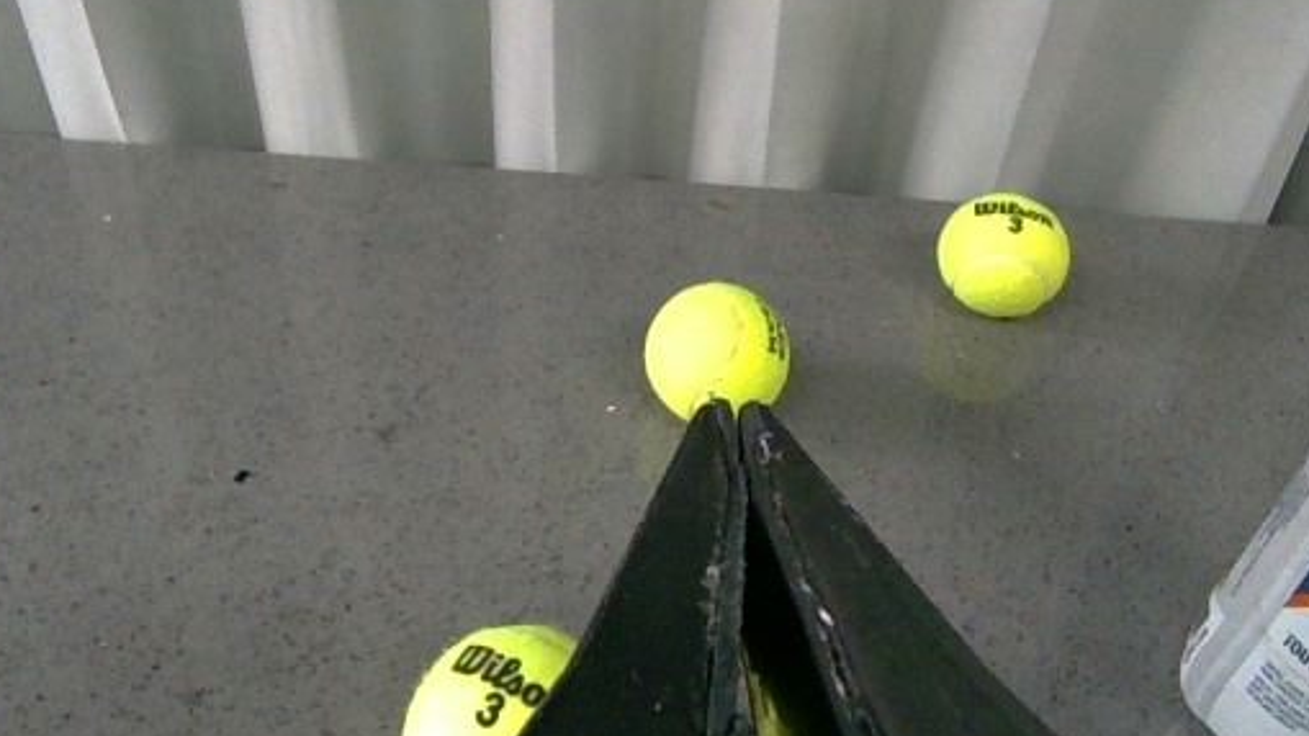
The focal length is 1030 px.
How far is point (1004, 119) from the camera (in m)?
0.642
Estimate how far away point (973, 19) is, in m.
0.619
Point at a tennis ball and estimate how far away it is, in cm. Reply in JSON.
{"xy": [1004, 250], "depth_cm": 54.5}
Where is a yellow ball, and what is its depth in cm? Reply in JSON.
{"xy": [718, 343], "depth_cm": 45.3}
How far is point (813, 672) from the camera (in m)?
0.070
